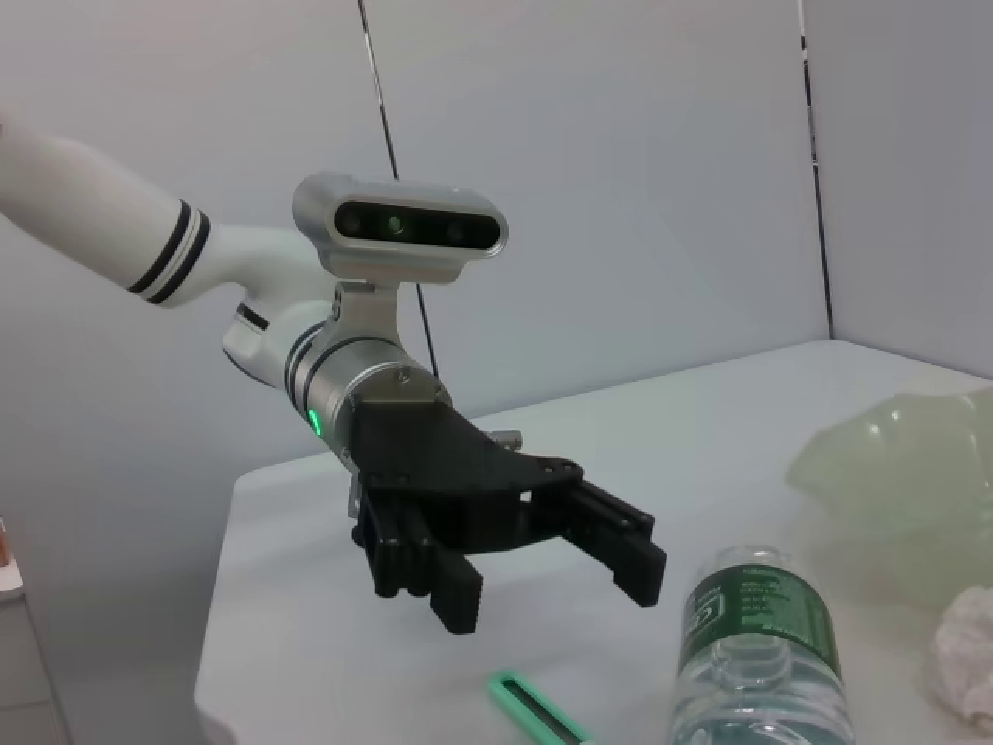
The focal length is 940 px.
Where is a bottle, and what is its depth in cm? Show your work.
Position in the image: (761, 671)
Edge pixels: (681, 645), (835, 645)
Size in pixels = 835 - 681 = 154 px
Physical size ≈ 5.4 cm
Depth = focal length × physical size / size in pixels = 940 × 5.4 / 154 = 33.0 cm
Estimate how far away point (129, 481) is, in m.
0.836
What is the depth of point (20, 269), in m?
0.780
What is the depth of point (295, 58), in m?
0.802
